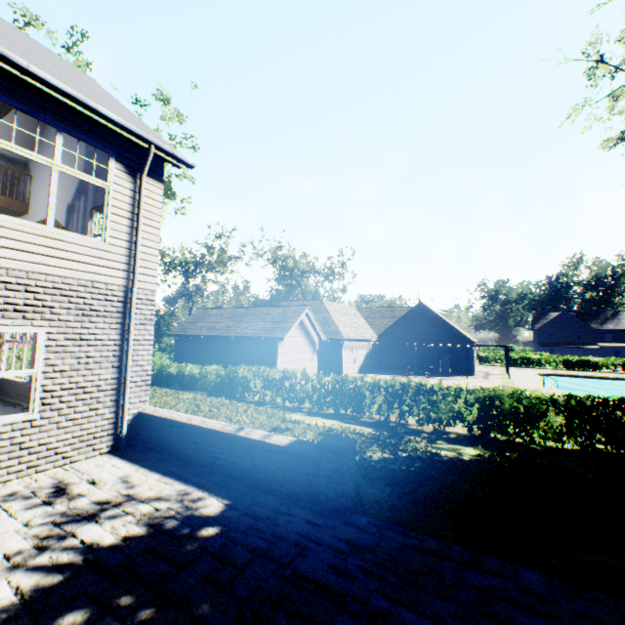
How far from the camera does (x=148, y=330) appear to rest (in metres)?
7.32

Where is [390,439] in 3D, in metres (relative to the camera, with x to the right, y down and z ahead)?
(2.62, 4.30, 10.55)

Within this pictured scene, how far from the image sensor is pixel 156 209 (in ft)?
24.7

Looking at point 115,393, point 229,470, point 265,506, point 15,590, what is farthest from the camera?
point 115,393

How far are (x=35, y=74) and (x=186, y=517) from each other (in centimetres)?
745

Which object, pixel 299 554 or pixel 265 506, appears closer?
pixel 299 554

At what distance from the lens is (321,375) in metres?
15.0

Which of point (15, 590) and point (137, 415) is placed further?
point (137, 415)

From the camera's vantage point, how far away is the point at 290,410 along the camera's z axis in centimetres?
1436

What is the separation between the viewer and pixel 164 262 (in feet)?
126

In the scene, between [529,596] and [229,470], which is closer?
[529,596]

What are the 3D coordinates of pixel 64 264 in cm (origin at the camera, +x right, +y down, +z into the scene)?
(-467, -91, 590)

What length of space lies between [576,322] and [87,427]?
9134 cm

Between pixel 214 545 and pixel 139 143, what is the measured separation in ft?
25.7

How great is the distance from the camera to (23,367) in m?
10.8

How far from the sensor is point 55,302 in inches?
227

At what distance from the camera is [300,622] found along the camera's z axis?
2.77 meters

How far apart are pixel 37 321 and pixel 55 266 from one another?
1053 millimetres

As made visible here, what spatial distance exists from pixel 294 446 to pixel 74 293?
16.7 ft

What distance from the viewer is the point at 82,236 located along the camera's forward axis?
20.3ft

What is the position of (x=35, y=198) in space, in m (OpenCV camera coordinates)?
(-9.92, -4.08, 11.20)

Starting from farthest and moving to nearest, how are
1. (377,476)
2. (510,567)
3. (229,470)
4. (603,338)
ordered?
(603,338) > (377,476) > (229,470) > (510,567)

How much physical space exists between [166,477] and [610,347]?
86.6 m
